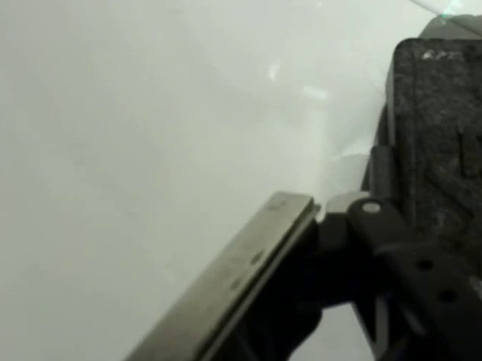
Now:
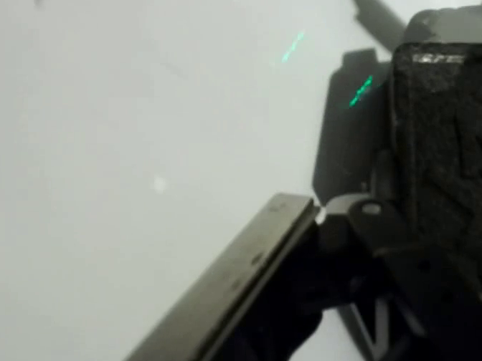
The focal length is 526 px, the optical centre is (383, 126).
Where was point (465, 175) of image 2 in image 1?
moved
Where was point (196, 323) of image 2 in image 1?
on the gripper
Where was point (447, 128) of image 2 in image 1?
moved
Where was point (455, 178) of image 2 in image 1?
moved
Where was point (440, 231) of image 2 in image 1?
moved
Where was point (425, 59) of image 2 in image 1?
moved
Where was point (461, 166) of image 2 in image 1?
moved
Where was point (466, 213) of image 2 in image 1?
moved
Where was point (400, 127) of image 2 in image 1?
moved
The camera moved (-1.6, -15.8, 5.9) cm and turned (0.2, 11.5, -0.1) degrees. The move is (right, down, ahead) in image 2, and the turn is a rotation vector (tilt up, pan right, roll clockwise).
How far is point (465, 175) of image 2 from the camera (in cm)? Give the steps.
Same point in image 1: it moved, so can't triangulate
Depth ≈ 15.0 cm
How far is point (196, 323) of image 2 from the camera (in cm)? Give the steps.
Same point in image 1: it moves with the camera, so can't triangulate
Depth ≈ 8.6 cm
